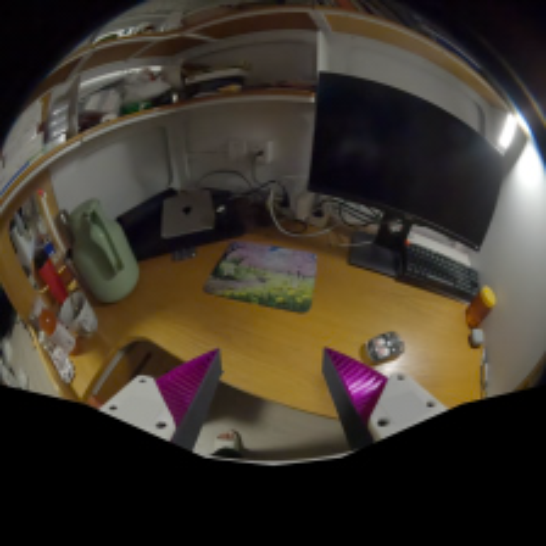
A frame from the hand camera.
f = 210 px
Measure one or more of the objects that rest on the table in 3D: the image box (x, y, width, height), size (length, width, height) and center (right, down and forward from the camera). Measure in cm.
computer mouse: [363, 332, 42, 31], [9.0, 6.0, 3.3], [24.0, 16.1, 39.0] cm

